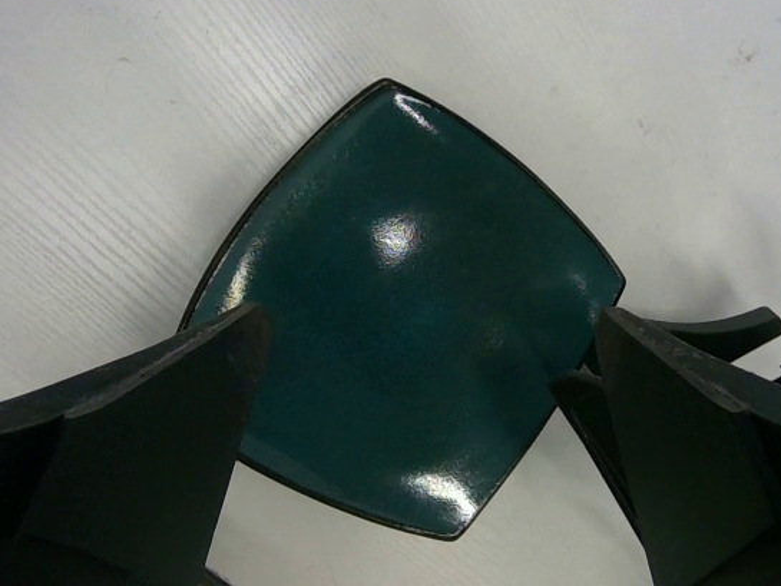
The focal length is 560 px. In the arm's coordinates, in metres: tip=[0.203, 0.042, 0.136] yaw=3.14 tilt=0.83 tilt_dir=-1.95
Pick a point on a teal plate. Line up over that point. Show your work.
Teal plate: pixel (424, 278)
Spot straight below the gripper: (348, 261)
Gap right in the picture ≈ 0.036 m
Gap up in the picture ≈ -0.010 m
Picture right, in the arm's axes = (cos(yaw), sin(yaw)) = (cos(3.14), sin(3.14)) = (-1.000, 0.002)
Picture up, in the arm's axes = (-sin(yaw), cos(yaw)) = (-0.002, -1.000)
Move = gap right × picture right + gap up × picture up = 0.036 × (-1.000, 0.002) + (-0.010) × (-0.002, -1.000) = (-0.036, 0.010) m
Goal = tip + move = (0.203, 0.042) + (-0.036, 0.010) = (0.167, 0.052) m
Length of the move = √((-0.036)² + 0.010²) = 0.037 m
Lined up before moving (within 0.02 m)? 0.037 ≥ 0.02, so no
